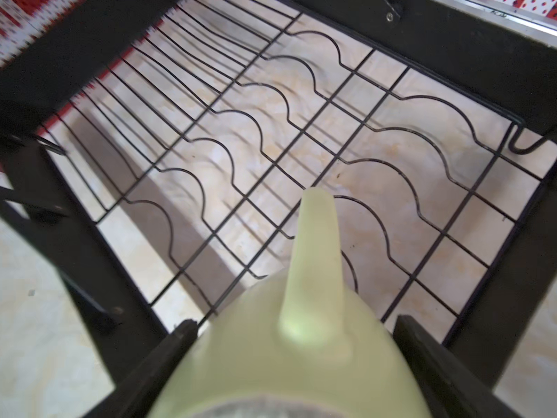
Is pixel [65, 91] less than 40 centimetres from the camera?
yep
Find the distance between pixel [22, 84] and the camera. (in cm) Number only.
25.3
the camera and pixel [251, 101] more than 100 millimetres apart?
yep
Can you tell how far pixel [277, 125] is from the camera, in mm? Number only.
214
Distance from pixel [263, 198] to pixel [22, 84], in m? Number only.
0.274
